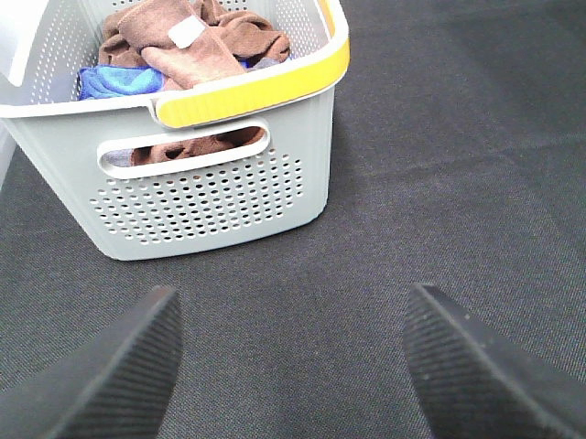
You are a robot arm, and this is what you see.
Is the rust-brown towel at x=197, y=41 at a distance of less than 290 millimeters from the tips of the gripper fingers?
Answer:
no
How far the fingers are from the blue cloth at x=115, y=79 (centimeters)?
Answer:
Estimated at 43.9 centimeters.
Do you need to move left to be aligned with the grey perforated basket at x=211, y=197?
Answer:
yes
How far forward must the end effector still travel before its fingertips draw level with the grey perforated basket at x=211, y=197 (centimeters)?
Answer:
Close to 23.8 centimeters.
